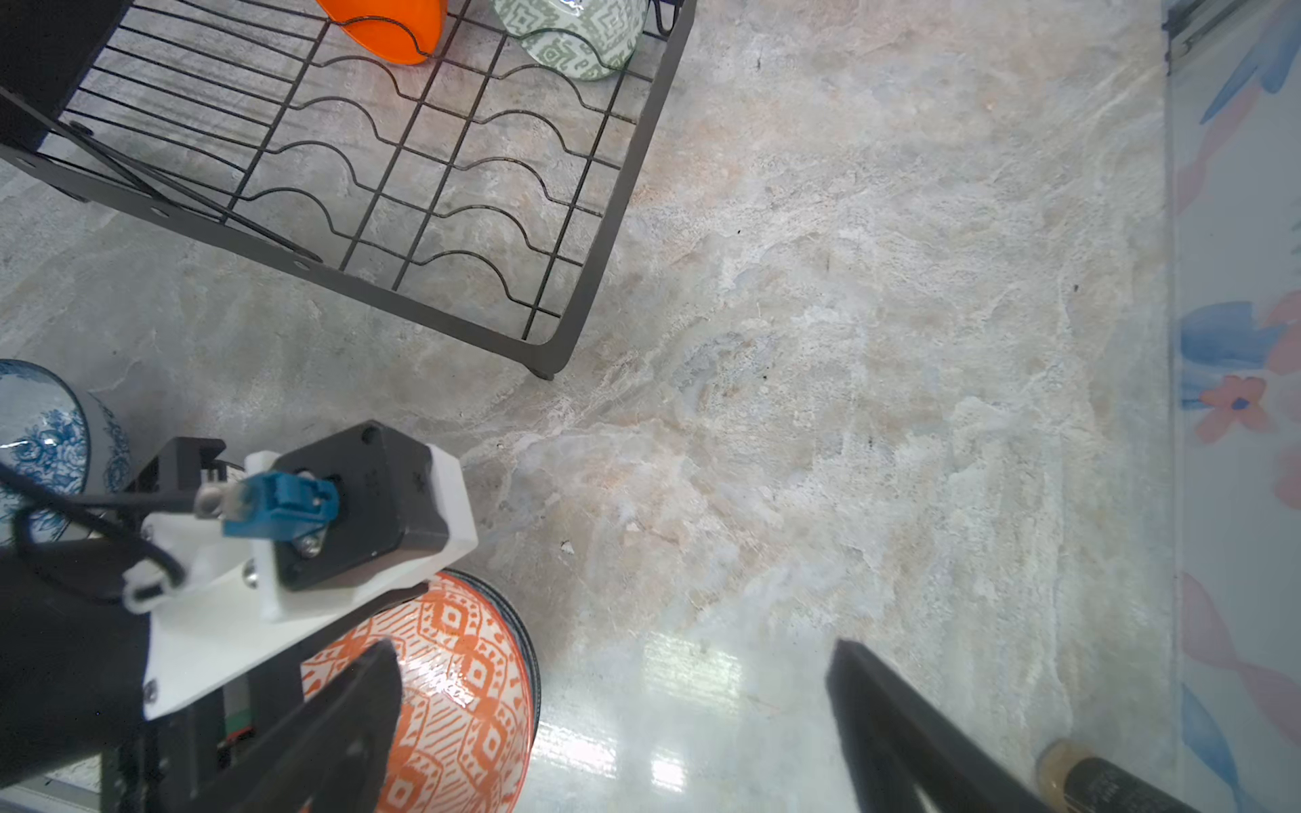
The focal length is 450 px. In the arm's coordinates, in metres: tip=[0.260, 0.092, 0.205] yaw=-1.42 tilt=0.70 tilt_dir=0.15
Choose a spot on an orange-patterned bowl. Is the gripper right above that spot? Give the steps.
Orange-patterned bowl: at (467, 723)
Where the gripper would land: (611, 569)
Error right in the image ≈ -0.055 m
Error up in the image ≈ -0.043 m
Image right, in the arm's axes = (cos(yaw), sin(yaw)) = (cos(-1.42), sin(-1.42)) = (0.150, -0.989)
Image up, in the arm's axes = (-sin(yaw), cos(yaw)) = (0.989, 0.150)
Move = error right × image right + error up × image up = -0.055 × (0.150, -0.989) + (-0.043) × (0.989, 0.150) = (-0.051, 0.048) m
Target = tip + move = (0.260, 0.092) + (-0.051, 0.048) = (0.209, 0.140) m
Length of the move = √((-0.051)² + 0.048²) = 0.070 m
Lined up (within 0.02 m)? 0.070 ≥ 0.02, so no
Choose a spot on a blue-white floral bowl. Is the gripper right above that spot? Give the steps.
Blue-white floral bowl: at (88, 442)
Where the gripper would land: (611, 569)
Error right in the image ≈ -0.281 m
Error up in the image ≈ 0.068 m
Image right, in the arm's axes = (cos(yaw), sin(yaw)) = (cos(-1.42), sin(-1.42)) = (0.150, -0.989)
Image up, in the arm's axes = (-sin(yaw), cos(yaw)) = (0.989, 0.150)
Move = error right × image right + error up × image up = -0.281 × (0.150, -0.989) + 0.068 × (0.989, 0.150) = (0.025, 0.288) m
Target = tip + move = (0.260, 0.092) + (0.025, 0.288) = (0.285, 0.380) m
Length of the move = √(0.025² + 0.288²) = 0.289 m
Lined up (within 0.02 m)? 0.289 ≥ 0.02, so no
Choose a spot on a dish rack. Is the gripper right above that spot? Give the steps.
Dish rack: at (431, 188)
Where the gripper would land: (611, 569)
Error right in the image ≈ -0.127 m
Error up in the image ≈ 0.246 m
Image right, in the arm's axes = (cos(yaw), sin(yaw)) = (cos(-1.42), sin(-1.42)) = (0.150, -0.989)
Image up, in the arm's axes = (-sin(yaw), cos(yaw)) = (0.989, 0.150)
Move = error right × image right + error up × image up = -0.127 × (0.150, -0.989) + 0.246 × (0.989, 0.150) = (0.224, 0.163) m
Target = tip + move = (0.260, 0.092) + (0.224, 0.163) = (0.484, 0.255) m
Length of the move = √(0.224² + 0.163²) = 0.277 m
Lined up (within 0.02 m)? 0.277 ≥ 0.02, so no
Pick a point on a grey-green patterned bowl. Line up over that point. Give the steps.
Grey-green patterned bowl: at (566, 49)
Where the gripper would land: (611, 569)
Error right in the image ≈ -0.031 m
Error up in the image ≈ 0.341 m
Image right, in the arm's axes = (cos(yaw), sin(yaw)) = (cos(-1.42), sin(-1.42)) = (0.150, -0.989)
Image up, in the arm's axes = (-sin(yaw), cos(yaw)) = (0.989, 0.150)
Move = error right × image right + error up × image up = -0.031 × (0.150, -0.989) + 0.341 × (0.989, 0.150) = (0.333, 0.082) m
Target = tip + move = (0.260, 0.092) + (0.333, 0.082) = (0.593, 0.174) m
Length of the move = √(0.333² + 0.082²) = 0.343 m
Lined up before the move (within 0.02 m)? 0.343 ≥ 0.02, so no
